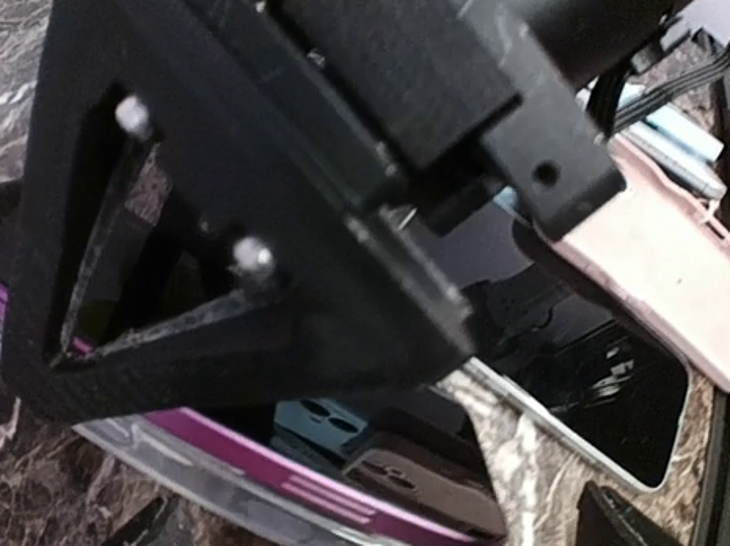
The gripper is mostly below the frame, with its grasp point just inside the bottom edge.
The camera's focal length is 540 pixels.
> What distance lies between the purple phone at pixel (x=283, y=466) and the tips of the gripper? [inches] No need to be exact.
1 inch
